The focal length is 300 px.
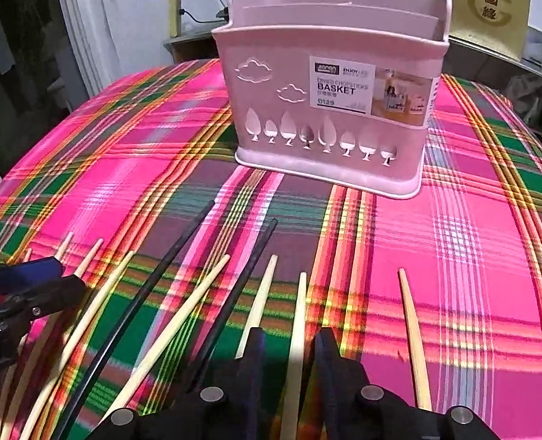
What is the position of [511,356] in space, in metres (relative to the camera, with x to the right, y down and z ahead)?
(0.122, 0.064, 0.100)

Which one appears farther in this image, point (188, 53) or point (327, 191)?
point (188, 53)

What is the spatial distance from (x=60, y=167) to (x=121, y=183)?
0.148 meters

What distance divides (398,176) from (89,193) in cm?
25.9

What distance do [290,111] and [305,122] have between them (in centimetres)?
1.2

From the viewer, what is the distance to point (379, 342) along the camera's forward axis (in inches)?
4.73

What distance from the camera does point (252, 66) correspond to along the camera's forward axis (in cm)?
17.2

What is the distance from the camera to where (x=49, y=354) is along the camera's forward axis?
13.0cm

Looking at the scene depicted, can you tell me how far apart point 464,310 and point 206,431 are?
135mm

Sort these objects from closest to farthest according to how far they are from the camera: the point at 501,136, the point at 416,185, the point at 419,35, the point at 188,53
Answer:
the point at 419,35
the point at 416,185
the point at 501,136
the point at 188,53

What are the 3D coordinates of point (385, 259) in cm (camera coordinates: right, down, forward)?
(6.2, 2.1, 15.2)

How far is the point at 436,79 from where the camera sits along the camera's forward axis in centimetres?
13.1

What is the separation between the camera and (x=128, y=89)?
1.547ft

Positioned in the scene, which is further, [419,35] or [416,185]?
[416,185]

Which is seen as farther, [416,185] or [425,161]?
[425,161]

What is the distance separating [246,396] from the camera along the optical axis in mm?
71

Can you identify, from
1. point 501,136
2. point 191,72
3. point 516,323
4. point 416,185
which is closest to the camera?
point 516,323

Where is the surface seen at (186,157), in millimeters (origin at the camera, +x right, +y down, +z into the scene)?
(-75, -57, 251)

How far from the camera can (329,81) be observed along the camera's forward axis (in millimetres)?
158

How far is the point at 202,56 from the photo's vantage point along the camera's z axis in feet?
4.128

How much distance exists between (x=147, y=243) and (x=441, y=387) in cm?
18.7

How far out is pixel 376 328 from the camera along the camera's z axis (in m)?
0.125

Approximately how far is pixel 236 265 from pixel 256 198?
55mm
